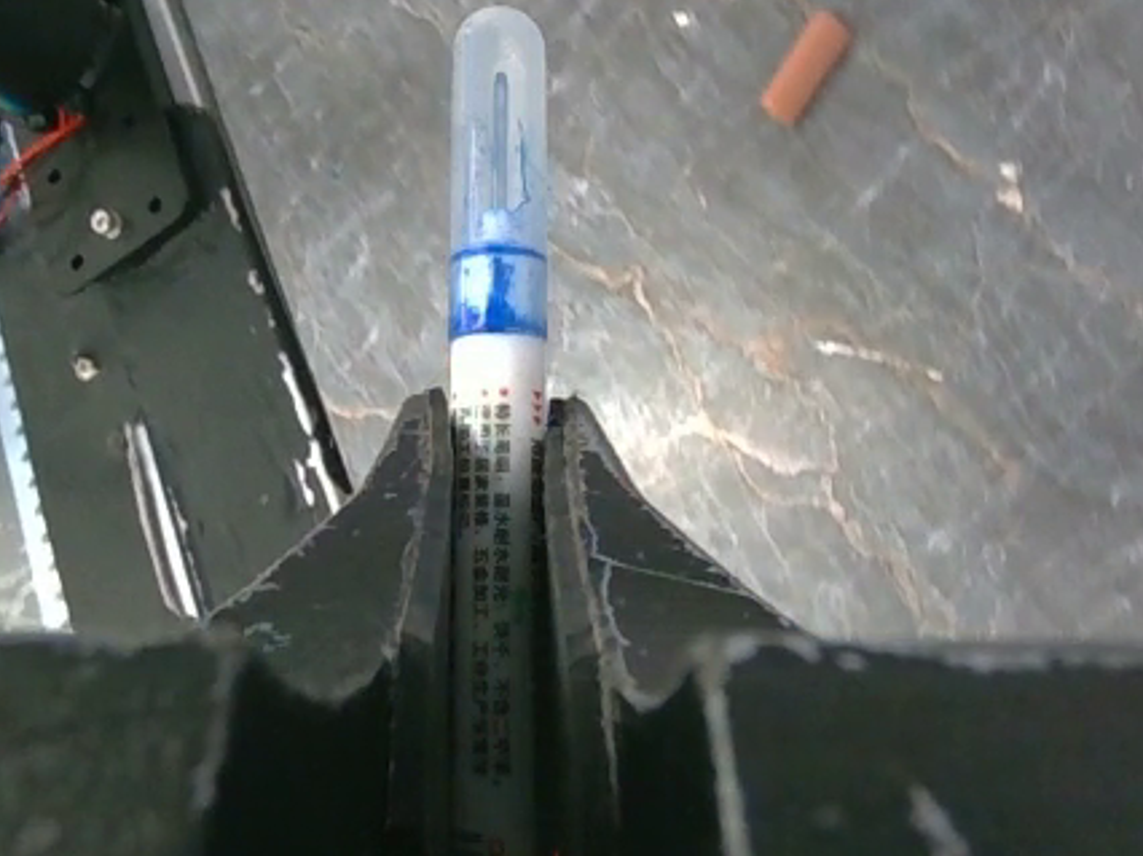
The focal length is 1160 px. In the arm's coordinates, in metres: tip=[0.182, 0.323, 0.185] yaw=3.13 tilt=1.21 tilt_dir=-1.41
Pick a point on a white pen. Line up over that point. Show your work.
White pen: pixel (497, 266)
Spot straight below the gripper: (802, 524)
Gap right in the picture ≈ 0.007 m (measured parallel to the ground, though from here the point appears left of the landing spot)
Gap up in the picture ≈ 0.015 m
Picture right, in the arm's axes = (cos(yaw), sin(yaw)) = (cos(3.13), sin(3.13)) = (-1.000, 0.012)
Picture up, in the arm's axes = (-sin(yaw), cos(yaw)) = (-0.012, -1.000)
Move = gap right · picture right + gap up · picture up = 0.007 · (-1.000, 0.012) + 0.015 · (-0.012, -1.000) = (-0.007, -0.015) m
New position = tip + move = (0.182, 0.323) + (-0.007, -0.015) = (0.175, 0.308) m
Distance to move = √((-0.007)² + (-0.015)²) = 0.017 m
Lined up before moving (within 0.02 m)? 0.017 < 0.02, so yes
